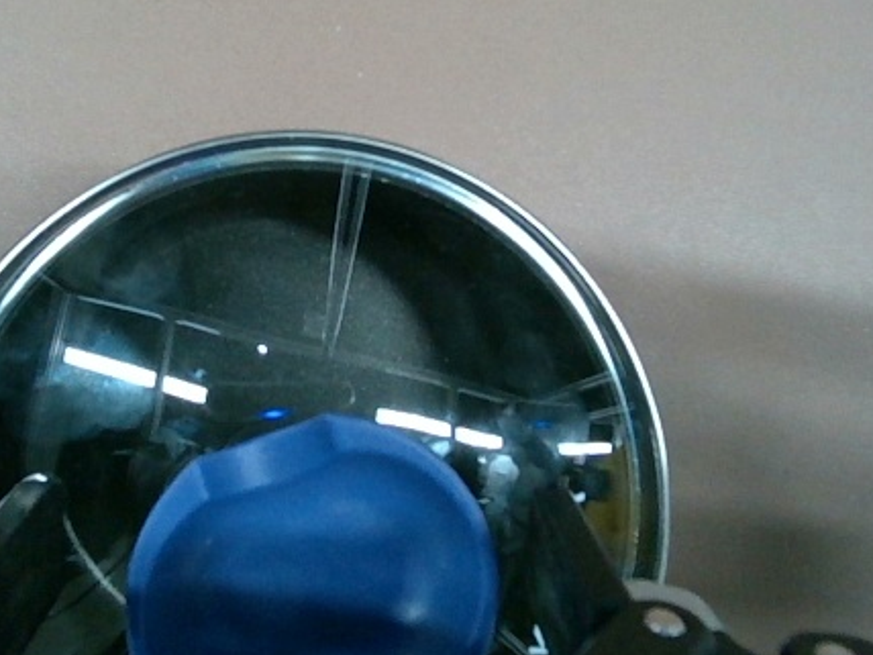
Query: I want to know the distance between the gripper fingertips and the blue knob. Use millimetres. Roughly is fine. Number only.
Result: 39
